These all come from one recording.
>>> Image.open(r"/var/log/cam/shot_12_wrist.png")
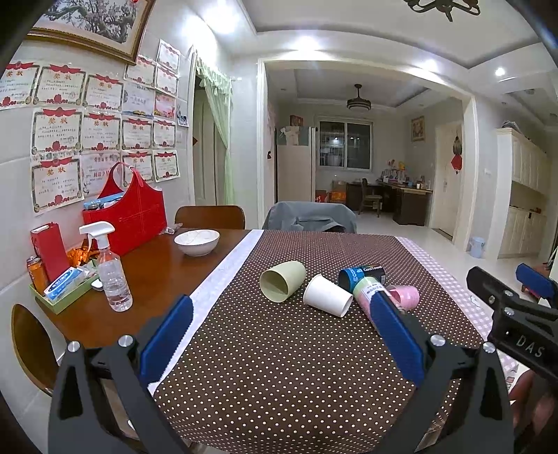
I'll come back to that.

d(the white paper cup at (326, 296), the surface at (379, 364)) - 17.5 cm
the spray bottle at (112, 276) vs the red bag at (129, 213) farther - the red bag
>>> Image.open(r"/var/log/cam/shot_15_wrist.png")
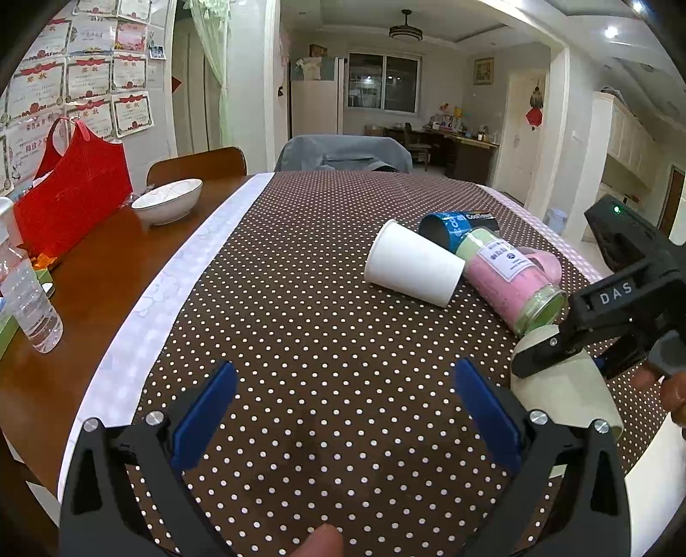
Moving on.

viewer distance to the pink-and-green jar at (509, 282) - 21.7 cm
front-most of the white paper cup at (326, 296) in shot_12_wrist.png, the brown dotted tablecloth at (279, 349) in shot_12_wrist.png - the brown dotted tablecloth
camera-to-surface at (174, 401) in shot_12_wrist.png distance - 20.7 cm
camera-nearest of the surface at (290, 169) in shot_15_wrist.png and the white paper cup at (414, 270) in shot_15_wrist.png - the white paper cup at (414, 270) in shot_15_wrist.png
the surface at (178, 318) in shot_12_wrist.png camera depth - 8.8 cm
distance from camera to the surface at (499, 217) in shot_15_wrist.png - 49.1 cm
